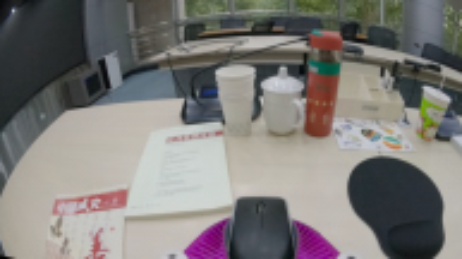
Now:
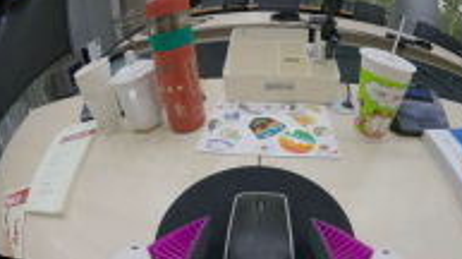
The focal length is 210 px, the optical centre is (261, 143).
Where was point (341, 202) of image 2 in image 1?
[426, 173]
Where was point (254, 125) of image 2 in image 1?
[364, 133]
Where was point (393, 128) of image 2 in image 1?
[436, 135]
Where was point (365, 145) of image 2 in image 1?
[424, 145]
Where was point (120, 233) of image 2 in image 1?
[320, 206]
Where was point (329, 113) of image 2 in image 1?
[398, 126]
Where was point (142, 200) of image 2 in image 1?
[323, 181]
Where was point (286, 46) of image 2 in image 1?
[367, 79]
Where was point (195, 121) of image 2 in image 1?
[329, 128]
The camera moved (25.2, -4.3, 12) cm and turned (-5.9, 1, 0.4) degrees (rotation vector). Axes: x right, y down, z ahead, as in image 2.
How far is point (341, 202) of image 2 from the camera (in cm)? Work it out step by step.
Match in image 1: (426, 173)
Lens distortion: too large to triangulate
Depth by eye ≈ 22.9 cm
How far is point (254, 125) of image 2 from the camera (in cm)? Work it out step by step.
Match in image 1: (364, 133)
Lens distortion: too large to triangulate
Depth by eye ≈ 34.4 cm
